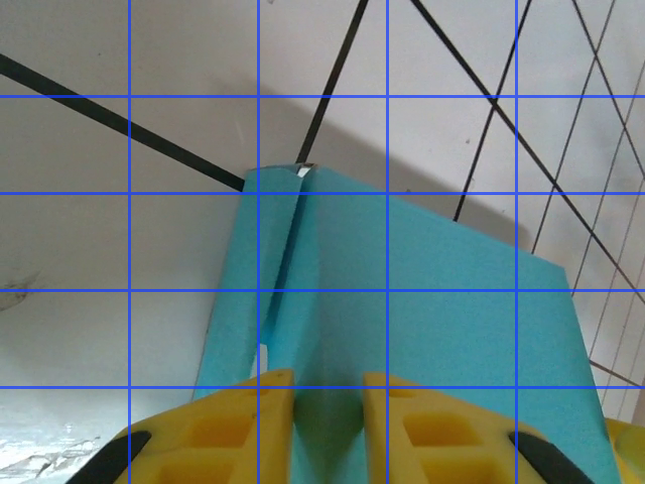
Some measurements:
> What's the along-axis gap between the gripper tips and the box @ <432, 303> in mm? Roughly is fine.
Roughly 46 millimeters.
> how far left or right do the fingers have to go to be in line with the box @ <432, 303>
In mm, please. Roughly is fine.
Should be 37 millimeters right.
